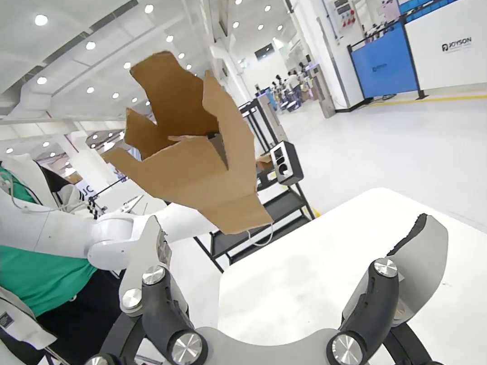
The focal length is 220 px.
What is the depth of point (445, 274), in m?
0.364
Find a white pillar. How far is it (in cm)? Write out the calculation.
Position in the image: (85, 160)
Endpoints: (74, 168), (96, 152)
Size in pixels = √((96 - 74)² + (168 - 152)²) = 27 px
True size ≈ 54.2 cm
Depth = focal length × true size / size in pixels = 220 × 54.2 / 27 = 441.6 cm
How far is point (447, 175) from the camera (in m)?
1.545
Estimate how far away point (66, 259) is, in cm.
69.9
